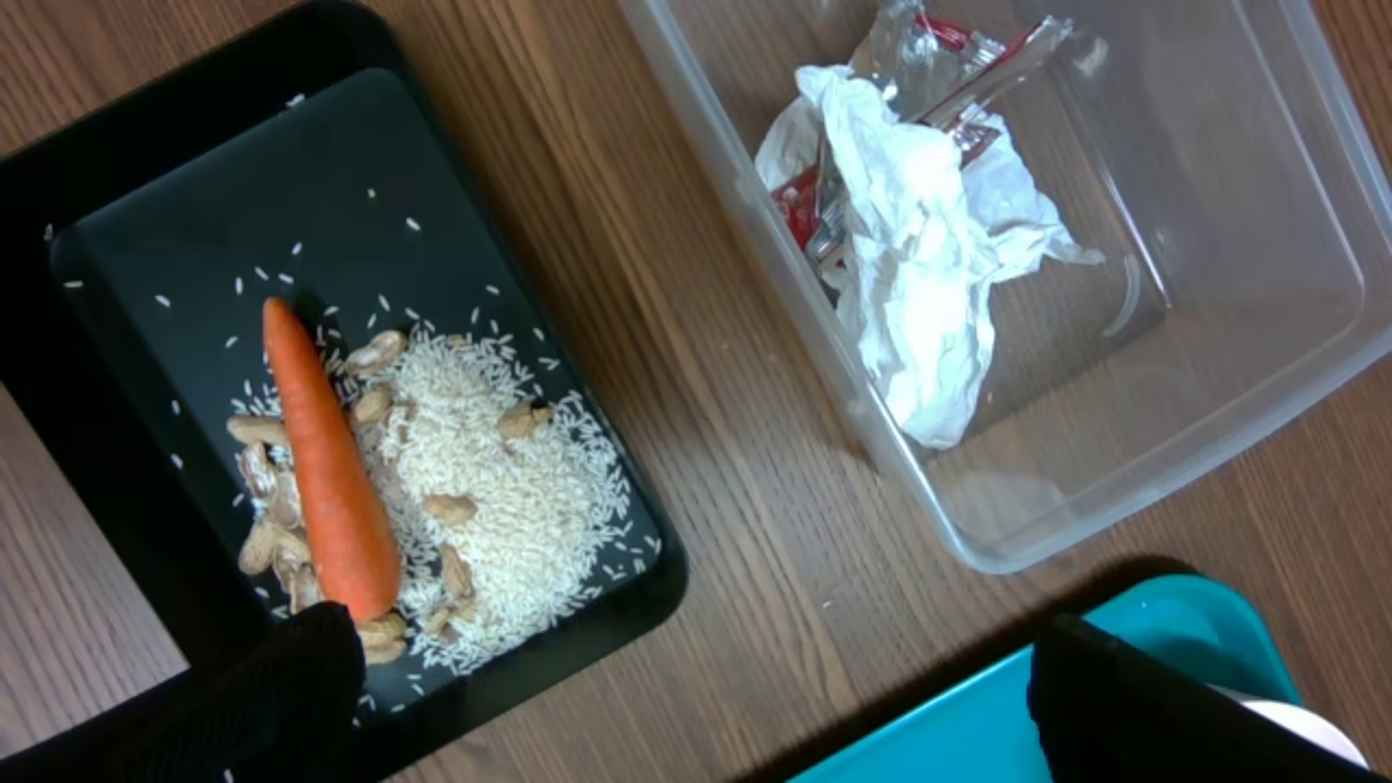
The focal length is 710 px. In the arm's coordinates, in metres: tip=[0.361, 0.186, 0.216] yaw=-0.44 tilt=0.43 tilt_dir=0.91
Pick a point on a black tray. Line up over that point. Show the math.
Black tray: at (170, 196)
Spot straight below the gripper: (644, 449)
Offset right in the image: about -0.198 m
Offset up in the image: about 0.106 m
Image right, in the arm's axes = (cos(yaw), sin(yaw)) = (cos(-0.44), sin(-0.44)) = (0.905, -0.426)
Image up, in the arm's axes = (-sin(yaw), cos(yaw)) = (0.426, 0.905)
Move = offset right * image right + offset up * image up = -0.198 * (0.905, -0.426) + 0.106 * (0.426, 0.905) = (-0.134, 0.180) m
Target = tip + move = (0.361, 0.186) + (-0.134, 0.180) = (0.227, 0.366) m
Distance to move = sqrt((-0.134)^2 + 0.180^2) = 0.224 m
Lined up before moving (within 0.02 m)? 0.224 >= 0.02, so no
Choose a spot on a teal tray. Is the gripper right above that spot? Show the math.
Teal tray: at (1182, 618)
Spot straight below the gripper: (644, 449)
Offset right in the image: about 0.257 m
Offset up in the image: about -0.080 m
Image right, in the arm's axes = (cos(yaw), sin(yaw)) = (cos(-0.44), sin(-0.44)) = (0.905, -0.426)
Image up, in the arm's axes = (-sin(yaw), cos(yaw)) = (0.426, 0.905)
Move = offset right * image right + offset up * image up = 0.257 * (0.905, -0.426) + (-0.080) * (0.426, 0.905) = (0.199, -0.182) m
Target = tip + move = (0.361, 0.186) + (0.199, -0.182) = (0.560, 0.004) m
Distance to move = sqrt(0.199^2 + (-0.182)^2) = 0.270 m
Lined up (within 0.02 m)? 0.270 >= 0.02, so no
